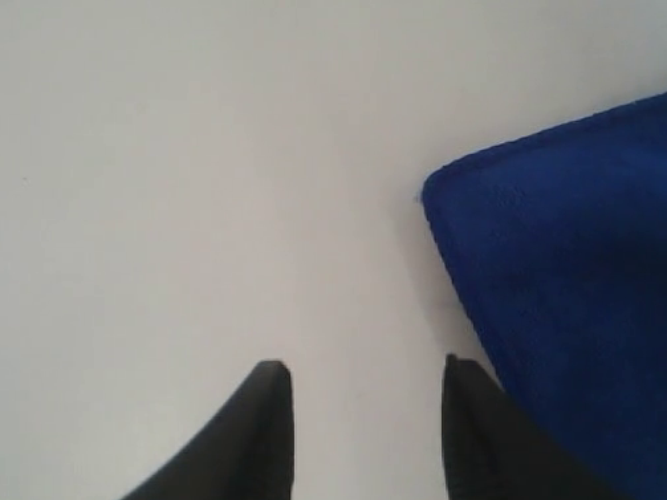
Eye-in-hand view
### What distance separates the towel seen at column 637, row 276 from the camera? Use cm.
I'd say 19.3 cm.

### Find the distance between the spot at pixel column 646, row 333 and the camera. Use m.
Roughly 0.188 m from the viewpoint.

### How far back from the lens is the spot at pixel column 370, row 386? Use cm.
The depth is 20.7 cm.

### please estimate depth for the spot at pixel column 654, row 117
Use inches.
It's about 8.3 in away.

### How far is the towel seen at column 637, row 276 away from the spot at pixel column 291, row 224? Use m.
Estimated: 0.111 m.

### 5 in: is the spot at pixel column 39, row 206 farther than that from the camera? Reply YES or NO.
YES.

